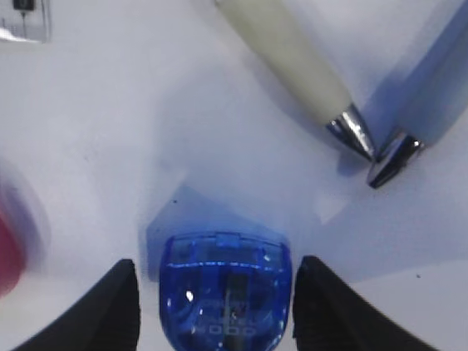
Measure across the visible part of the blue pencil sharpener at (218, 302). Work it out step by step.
Real span ≈ 3.5 cm
Opposite edges: (160, 302), (288, 302)
Span in the image = 288 - 160 = 128 px
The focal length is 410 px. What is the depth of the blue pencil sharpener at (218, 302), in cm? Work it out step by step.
Depth = focal length · real span / span in the image = 410 · 3.5 / 128 = 11.2 cm
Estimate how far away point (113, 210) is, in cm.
12.4
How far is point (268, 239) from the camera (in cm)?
12.3
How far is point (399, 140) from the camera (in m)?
0.102
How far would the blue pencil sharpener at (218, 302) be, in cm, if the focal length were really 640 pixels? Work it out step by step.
Depth = focal length · real span / span in the image = 640 · 3.5 / 128 = 17.5 cm
